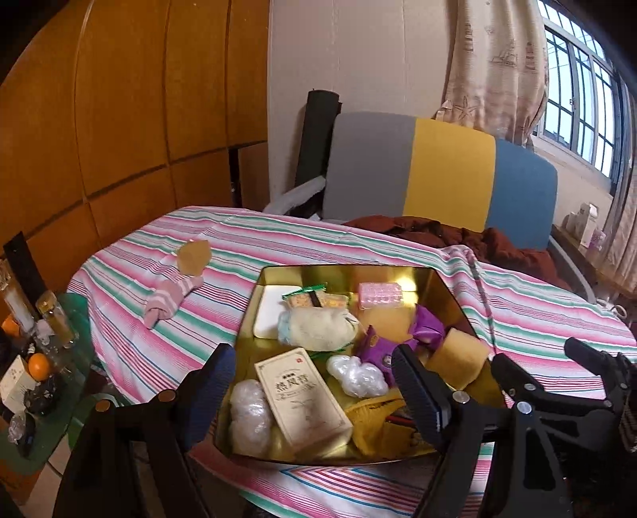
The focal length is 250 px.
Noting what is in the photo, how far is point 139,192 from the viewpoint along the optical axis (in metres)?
0.702

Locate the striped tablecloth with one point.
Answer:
(530, 319)

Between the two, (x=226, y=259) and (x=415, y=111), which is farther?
(x=415, y=111)

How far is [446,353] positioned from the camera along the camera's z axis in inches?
8.65

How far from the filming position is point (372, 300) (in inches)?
13.52

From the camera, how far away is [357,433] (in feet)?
0.579

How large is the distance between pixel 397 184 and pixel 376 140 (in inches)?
9.01

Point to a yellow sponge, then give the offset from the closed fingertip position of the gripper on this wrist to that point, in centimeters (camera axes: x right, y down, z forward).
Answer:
(458, 359), offset (15.0, 4.8, 7.9)

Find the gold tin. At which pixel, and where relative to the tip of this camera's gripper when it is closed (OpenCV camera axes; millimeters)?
(446, 291), offset (195, -16, 190)

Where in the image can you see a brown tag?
[194, 257]

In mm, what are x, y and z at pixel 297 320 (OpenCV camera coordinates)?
(-15, 42, 236)

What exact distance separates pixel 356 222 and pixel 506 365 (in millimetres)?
805

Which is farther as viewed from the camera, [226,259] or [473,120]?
[473,120]

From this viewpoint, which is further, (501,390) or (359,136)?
(359,136)

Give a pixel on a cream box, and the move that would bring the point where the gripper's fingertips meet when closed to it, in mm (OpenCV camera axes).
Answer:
(303, 403), offset (-8, 70, 57)

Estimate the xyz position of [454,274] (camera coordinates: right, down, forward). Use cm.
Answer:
(29.5, -0.8, 45.0)

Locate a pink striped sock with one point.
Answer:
(169, 301)

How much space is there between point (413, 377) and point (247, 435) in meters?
0.171

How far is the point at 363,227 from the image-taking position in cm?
79.8

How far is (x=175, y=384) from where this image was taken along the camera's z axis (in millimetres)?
250

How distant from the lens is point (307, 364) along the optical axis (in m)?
0.222

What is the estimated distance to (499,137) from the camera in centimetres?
79.2

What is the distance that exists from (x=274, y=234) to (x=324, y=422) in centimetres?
47.4
